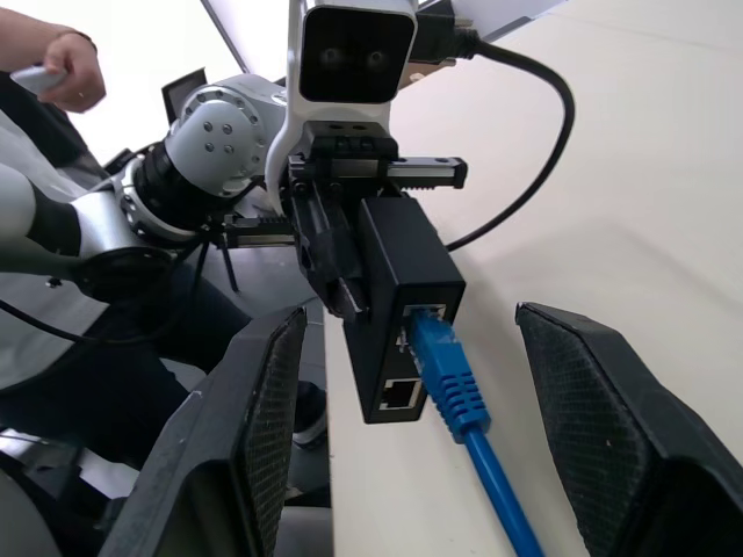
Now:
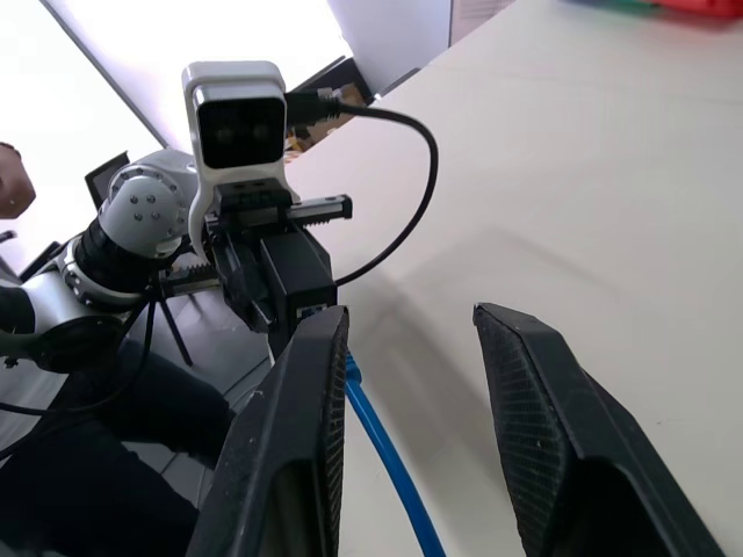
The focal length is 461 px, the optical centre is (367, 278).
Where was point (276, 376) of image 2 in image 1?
on the gripper
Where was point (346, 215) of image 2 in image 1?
[457, 184]
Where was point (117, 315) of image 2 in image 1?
[168, 250]
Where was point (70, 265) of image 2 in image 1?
[127, 188]
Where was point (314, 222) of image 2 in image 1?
[416, 186]
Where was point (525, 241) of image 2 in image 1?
[651, 251]
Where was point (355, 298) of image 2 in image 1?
hidden
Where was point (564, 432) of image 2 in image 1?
on the gripper
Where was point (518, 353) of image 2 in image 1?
on the gripper
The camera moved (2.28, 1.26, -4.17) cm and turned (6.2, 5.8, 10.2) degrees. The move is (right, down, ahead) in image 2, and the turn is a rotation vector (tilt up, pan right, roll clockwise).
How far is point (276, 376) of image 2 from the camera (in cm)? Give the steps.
In image 1: it moves with the camera, so can't triangulate
Depth by eye ≈ 7.0 cm
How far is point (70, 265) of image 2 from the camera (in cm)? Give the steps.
In image 1: (127, 188)
Lens distortion: small
With the camera's turn undone = (127, 188) rotated by (-6.2, -5.8, -10.2) degrees = (59, 285)
Disparity in y = 285 − 265 = 20 px
Pixels from centre = 285 − 278 = 7 px
Depth = (focal length × move down − pixels from centre × move ahead) ÷ disparity = (461 × 1.26 − 7 × (-4.17)) ÷ 20 = (580.86 − (-29.19)) ÷ 20 = 610.05 ÷ 20 = 30.5 cm
